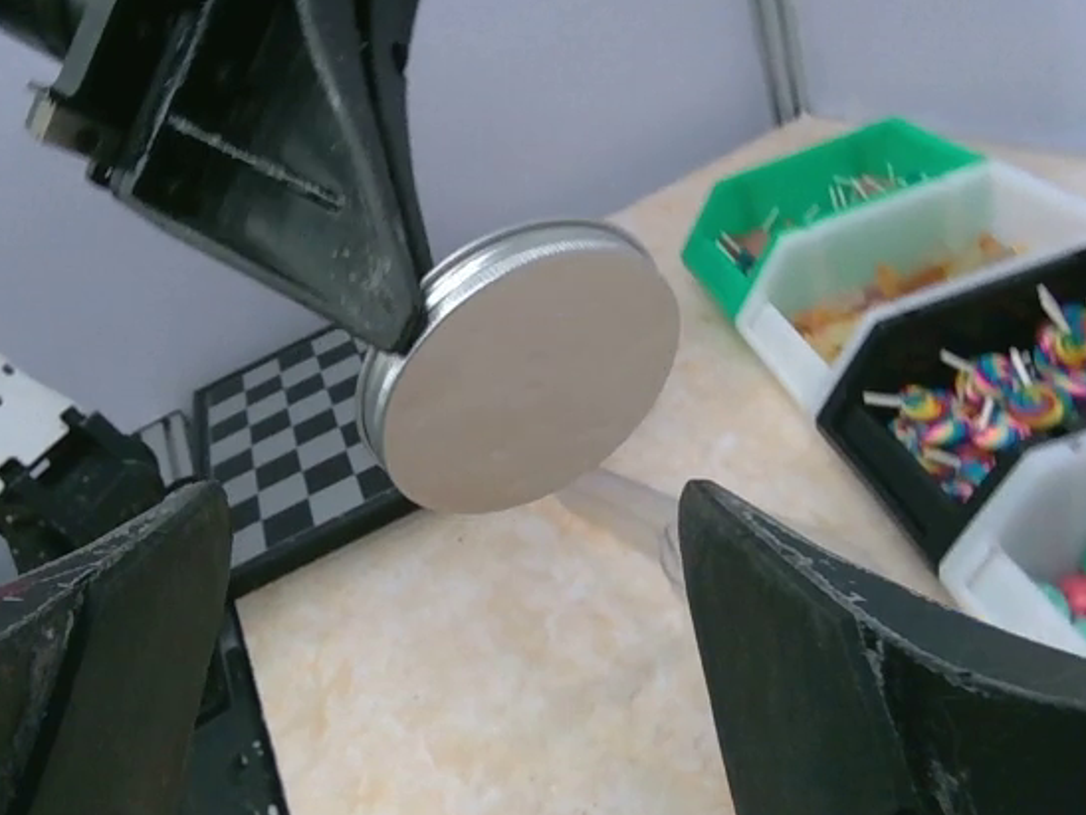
Give your best guess for how wide the round silver lid at column 522, row 387 is. (Unit: mm) Return JSON.
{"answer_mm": 76}
